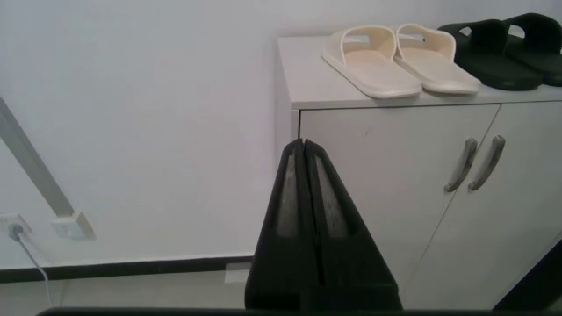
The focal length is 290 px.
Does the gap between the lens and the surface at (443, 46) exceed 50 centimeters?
No.
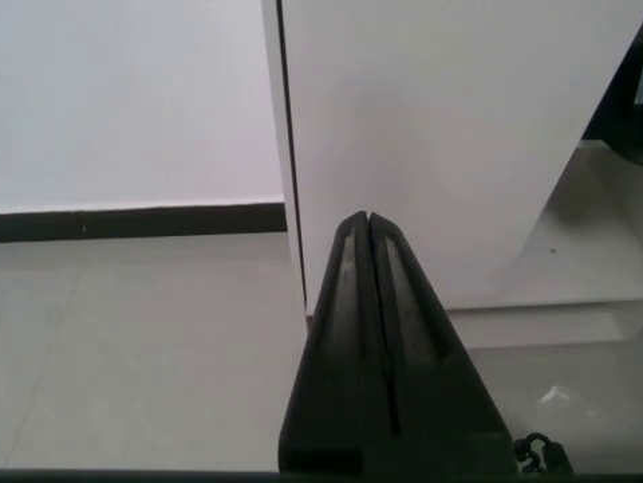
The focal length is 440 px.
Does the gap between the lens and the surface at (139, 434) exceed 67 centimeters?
No.
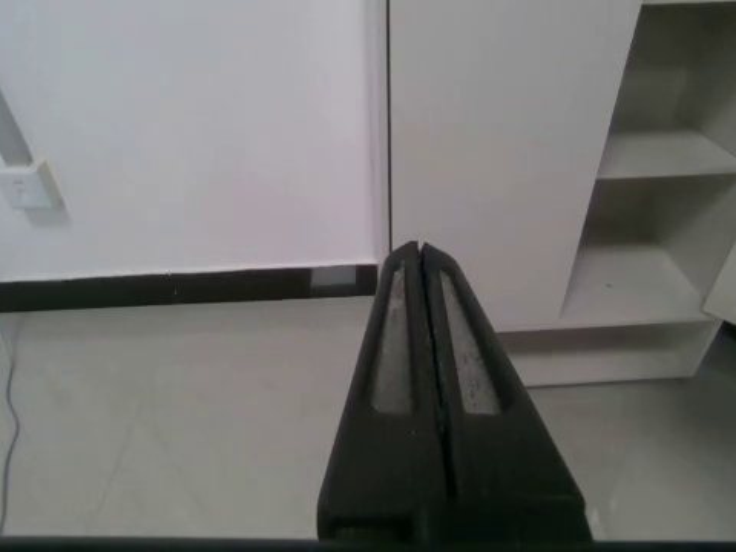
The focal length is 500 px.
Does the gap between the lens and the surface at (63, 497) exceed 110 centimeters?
No.
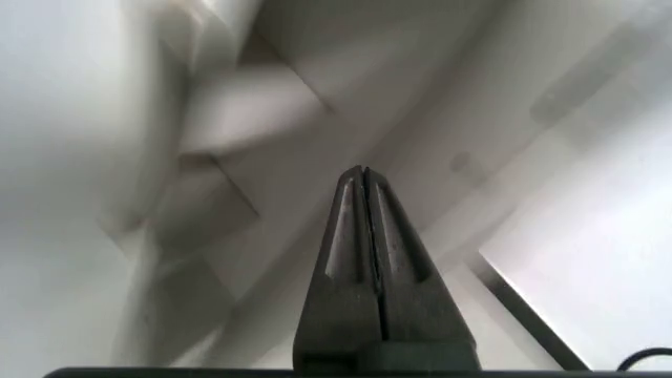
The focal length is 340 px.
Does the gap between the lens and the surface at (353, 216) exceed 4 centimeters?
Yes.
